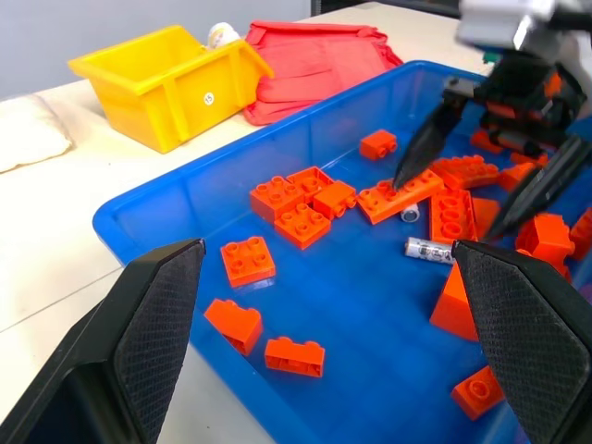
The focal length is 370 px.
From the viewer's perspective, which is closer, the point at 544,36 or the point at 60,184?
the point at 544,36

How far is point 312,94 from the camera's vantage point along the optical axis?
43.6 centimetres

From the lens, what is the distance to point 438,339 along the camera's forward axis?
20.6 cm

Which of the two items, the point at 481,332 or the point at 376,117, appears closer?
the point at 481,332

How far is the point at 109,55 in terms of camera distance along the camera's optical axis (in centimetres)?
39.0

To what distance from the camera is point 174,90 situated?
1.125ft

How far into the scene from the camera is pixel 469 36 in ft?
0.583

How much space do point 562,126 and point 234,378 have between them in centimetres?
24.1

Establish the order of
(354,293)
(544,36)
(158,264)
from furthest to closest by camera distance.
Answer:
(354,293) → (544,36) → (158,264)

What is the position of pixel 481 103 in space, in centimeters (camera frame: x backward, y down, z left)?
(-24.1, -8.1, -12.5)

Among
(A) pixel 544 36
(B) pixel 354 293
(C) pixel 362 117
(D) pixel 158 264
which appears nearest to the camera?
(D) pixel 158 264

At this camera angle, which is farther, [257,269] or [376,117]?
[376,117]

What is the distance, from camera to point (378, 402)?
0.182 meters

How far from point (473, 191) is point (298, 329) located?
0.189 meters

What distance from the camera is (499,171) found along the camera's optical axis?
32.4 cm

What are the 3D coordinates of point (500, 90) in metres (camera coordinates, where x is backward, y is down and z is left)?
(-0.222, -0.082, -0.127)

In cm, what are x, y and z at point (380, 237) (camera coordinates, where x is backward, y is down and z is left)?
(-26.8, 1.0, -6.3)

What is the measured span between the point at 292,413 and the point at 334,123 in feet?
0.814

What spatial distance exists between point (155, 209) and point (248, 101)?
24.2 cm

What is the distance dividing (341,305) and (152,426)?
0.170 metres

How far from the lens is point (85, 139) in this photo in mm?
403

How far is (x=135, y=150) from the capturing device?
0.383m

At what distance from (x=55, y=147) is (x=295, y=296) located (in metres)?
0.308
